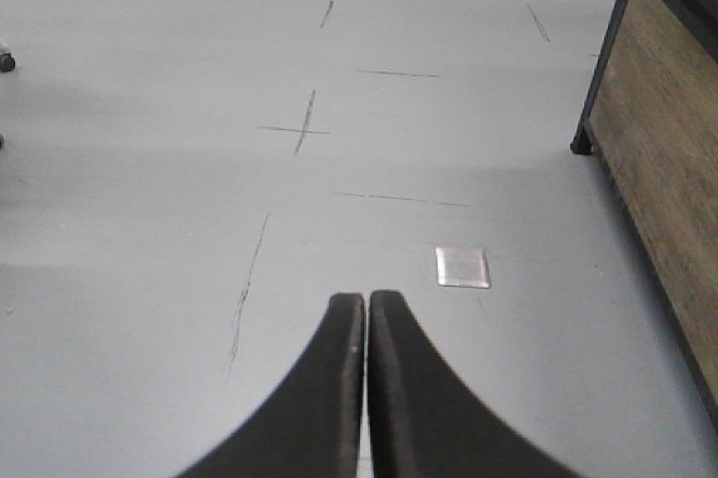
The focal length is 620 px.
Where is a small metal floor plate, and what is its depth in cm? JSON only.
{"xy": [462, 265], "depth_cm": 141.5}
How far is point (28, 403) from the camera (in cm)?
111.7
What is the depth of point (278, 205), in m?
1.578
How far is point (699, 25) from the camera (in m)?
1.144
